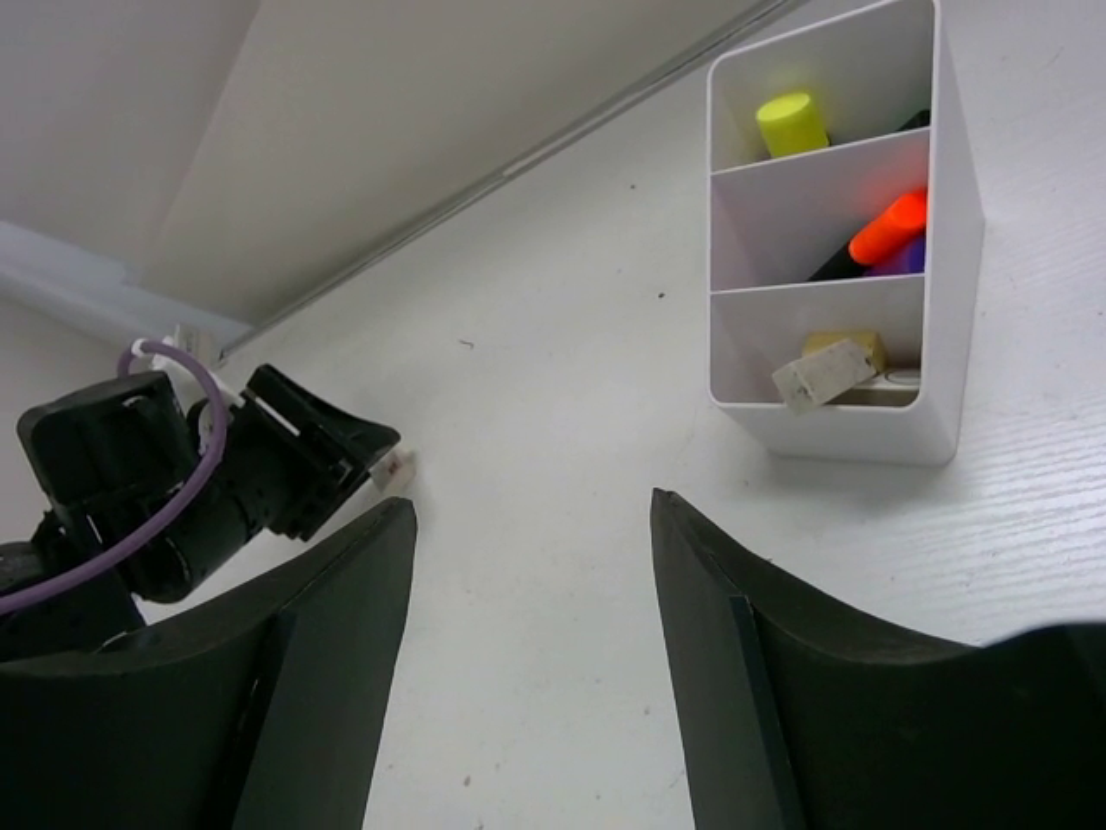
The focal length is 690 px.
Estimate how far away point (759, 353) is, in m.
0.35
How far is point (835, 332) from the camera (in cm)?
31.3
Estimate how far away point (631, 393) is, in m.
0.44
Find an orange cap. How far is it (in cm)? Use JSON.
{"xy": [901, 223], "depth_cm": 27.7}
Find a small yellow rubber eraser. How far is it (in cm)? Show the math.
Location: (788, 121)
Endpoints: (763, 134), (820, 115)
Apparent span = sqrt((820 - 763)^2 + (134 - 115)^2) = 60 px
True span: about 2.6 cm
Depth = focal length * true span / apparent span = 690 * 2.6 / 60 = 29.9 cm
